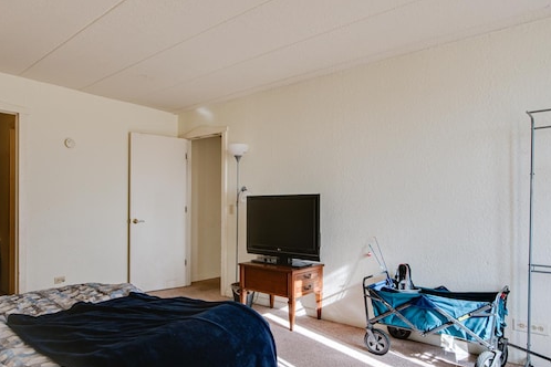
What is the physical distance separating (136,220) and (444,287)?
370 centimetres

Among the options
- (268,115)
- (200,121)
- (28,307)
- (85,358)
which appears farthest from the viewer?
(200,121)

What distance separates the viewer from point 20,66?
354 centimetres

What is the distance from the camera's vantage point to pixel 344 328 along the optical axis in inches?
133

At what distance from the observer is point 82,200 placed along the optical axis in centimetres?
426

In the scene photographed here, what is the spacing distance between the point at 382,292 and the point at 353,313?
0.80 meters

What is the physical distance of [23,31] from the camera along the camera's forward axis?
2803 mm

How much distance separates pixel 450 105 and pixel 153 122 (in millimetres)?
3832

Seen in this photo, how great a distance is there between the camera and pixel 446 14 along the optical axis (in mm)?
2629

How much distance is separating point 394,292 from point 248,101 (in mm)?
2841

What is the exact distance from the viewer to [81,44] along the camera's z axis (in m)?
3.04

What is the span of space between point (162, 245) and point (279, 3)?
3.59 metres

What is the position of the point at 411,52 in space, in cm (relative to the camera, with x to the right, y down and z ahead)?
(120, -116, 325)

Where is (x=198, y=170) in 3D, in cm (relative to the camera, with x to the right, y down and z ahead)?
(-121, -19, 550)

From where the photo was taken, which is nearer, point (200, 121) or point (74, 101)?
point (74, 101)

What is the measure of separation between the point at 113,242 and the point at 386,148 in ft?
11.6

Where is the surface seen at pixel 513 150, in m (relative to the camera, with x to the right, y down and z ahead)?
(1.78, -0.24, 2.75)

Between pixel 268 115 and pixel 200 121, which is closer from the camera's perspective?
pixel 268 115

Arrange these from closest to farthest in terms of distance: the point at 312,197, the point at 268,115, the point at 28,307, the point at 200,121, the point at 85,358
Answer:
the point at 85,358 → the point at 28,307 → the point at 312,197 → the point at 268,115 → the point at 200,121

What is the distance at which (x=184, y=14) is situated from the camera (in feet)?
8.46

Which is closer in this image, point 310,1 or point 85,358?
point 85,358

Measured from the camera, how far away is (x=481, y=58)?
292cm

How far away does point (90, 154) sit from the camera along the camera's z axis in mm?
4362
